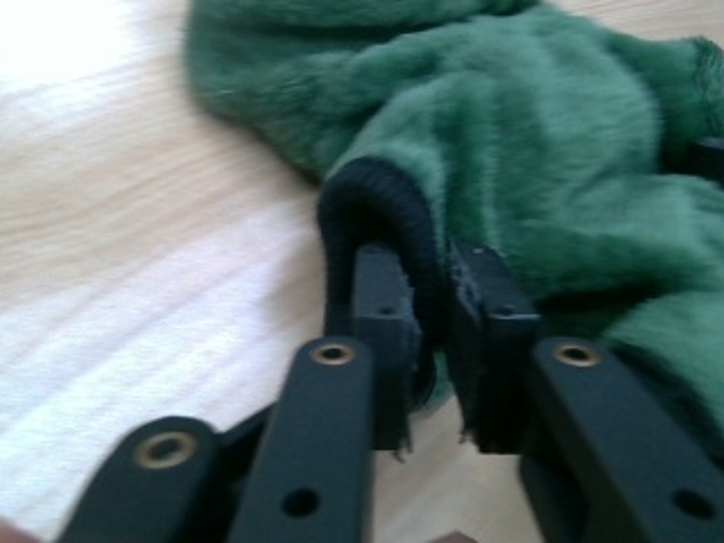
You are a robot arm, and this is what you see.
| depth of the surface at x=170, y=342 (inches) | 4.1 |
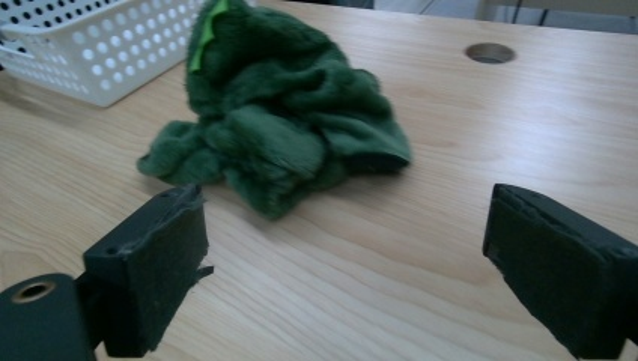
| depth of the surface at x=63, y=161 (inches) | 11.1 |
